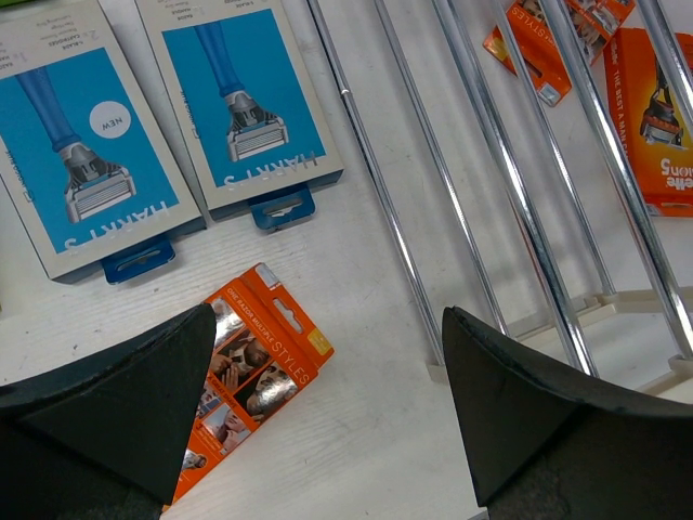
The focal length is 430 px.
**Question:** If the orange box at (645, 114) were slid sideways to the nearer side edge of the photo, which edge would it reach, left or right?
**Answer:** right

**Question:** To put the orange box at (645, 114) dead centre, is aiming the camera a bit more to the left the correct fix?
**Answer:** no

